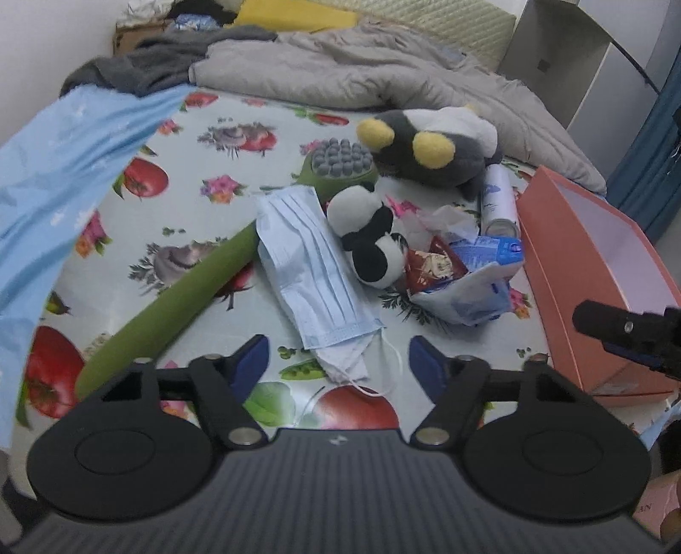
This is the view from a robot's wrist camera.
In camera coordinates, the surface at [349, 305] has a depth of 28.0 cm.
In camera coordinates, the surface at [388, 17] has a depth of 144.0 cm.
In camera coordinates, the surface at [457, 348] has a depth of 30.1 cm.
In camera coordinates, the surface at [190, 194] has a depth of 35.8 cm.
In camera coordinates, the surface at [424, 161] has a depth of 40.3 cm.
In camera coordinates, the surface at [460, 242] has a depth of 34.2 cm.
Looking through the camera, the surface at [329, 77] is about 61.9 cm away.
